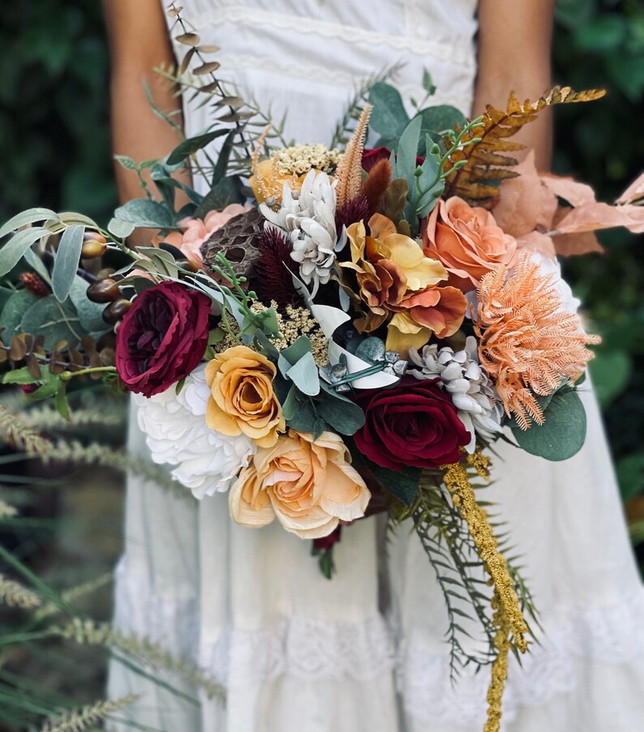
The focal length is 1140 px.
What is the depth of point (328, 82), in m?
1.159
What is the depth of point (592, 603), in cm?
121.6
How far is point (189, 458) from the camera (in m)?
0.940
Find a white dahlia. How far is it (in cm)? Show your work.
Location: (191, 438)
Endpoints: (156, 394), (228, 486)
Size in pixels = √((228 - 156)² + (486 - 394)²) = 117 px
True size ≈ 9.6 cm
Distance = focal length × true size / size in pixels = 1140 × 9.6 / 117 = 93.5 cm
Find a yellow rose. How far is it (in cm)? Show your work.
Location: (299, 486)
Endpoints: (229, 496), (362, 480)
Size in pixels = √((362 - 229)² + (496 - 480)²) = 134 px
True size ≈ 11.0 cm
Distance = focal length × true size / size in pixels = 1140 × 11.0 / 134 = 93.6 cm
